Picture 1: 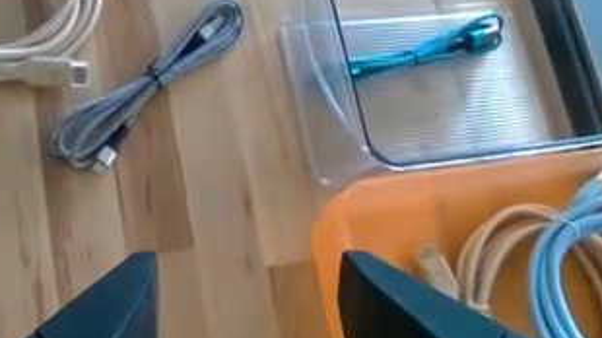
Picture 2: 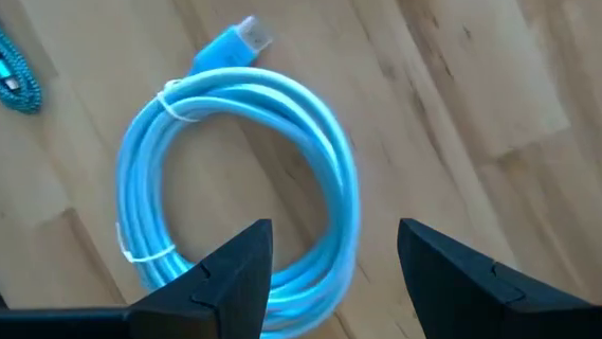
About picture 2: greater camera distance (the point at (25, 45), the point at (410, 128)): point at (25, 45)
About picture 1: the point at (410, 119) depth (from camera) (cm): 48.6
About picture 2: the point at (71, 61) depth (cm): 21.2
